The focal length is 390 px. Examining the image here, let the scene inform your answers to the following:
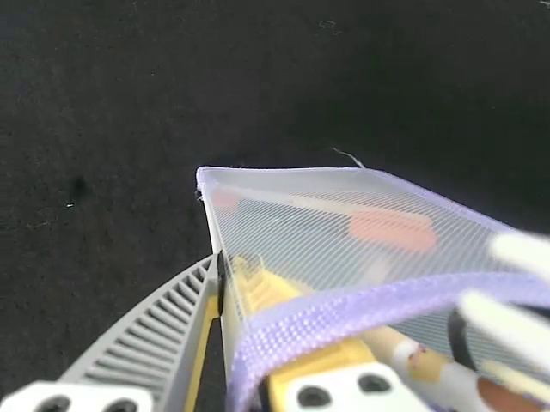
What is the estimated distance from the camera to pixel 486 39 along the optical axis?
0.34 metres

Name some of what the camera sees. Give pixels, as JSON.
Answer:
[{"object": "purple zip band", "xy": [343, 313]}, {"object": "pen", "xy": [430, 364]}]

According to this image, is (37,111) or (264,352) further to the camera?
(37,111)

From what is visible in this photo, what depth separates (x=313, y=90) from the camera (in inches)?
13.23

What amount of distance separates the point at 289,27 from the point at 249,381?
32.4 centimetres

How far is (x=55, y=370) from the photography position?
0.971 feet

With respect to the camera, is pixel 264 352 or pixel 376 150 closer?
pixel 264 352

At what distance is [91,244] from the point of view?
315mm

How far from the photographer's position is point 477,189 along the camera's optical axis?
323mm

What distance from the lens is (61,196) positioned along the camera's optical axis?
32.1 cm

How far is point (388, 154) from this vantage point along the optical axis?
32.8cm

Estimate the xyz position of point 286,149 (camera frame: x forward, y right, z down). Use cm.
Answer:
(32.9, 1.0, -4.7)

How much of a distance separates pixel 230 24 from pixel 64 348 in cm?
30.0

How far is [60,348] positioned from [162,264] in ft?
0.33

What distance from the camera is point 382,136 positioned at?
330mm

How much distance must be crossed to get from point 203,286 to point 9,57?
33.8 cm

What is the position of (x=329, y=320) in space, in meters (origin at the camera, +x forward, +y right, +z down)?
(0.103, 0.014, 0.031)
